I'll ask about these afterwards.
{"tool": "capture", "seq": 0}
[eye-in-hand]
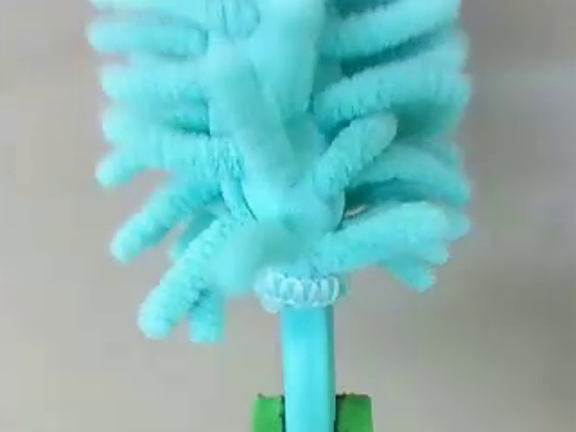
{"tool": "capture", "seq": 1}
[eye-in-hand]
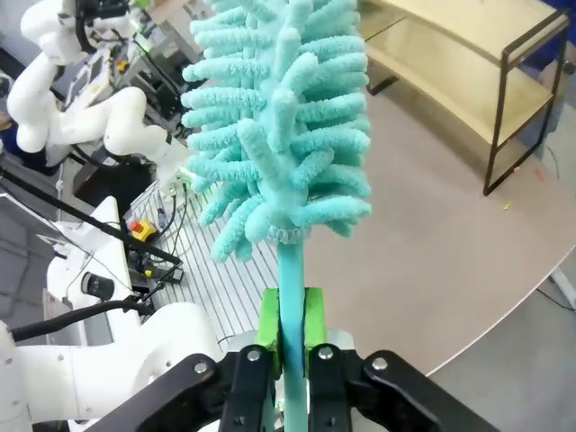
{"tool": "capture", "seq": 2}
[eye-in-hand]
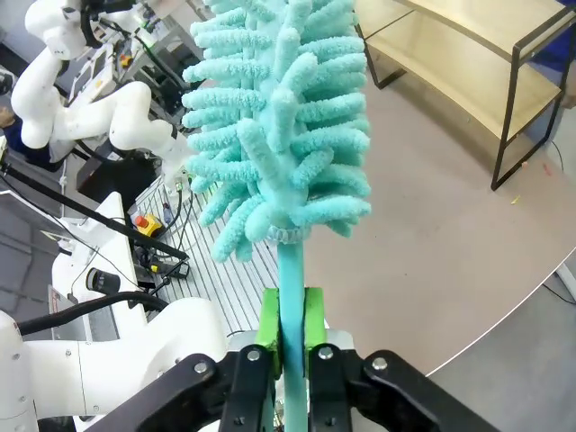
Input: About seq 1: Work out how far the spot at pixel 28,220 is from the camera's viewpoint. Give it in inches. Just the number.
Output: 127.9
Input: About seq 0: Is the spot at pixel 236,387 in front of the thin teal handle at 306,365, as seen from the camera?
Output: Nope.
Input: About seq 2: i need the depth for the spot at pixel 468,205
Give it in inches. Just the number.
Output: 23.0
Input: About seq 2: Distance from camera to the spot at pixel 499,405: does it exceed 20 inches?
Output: Yep.
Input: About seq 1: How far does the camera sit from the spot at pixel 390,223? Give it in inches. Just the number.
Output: 25.6
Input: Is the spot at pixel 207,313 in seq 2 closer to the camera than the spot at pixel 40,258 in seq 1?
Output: Yep.
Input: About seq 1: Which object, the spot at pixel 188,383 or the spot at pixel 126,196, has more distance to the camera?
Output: spot at pixel 126,196
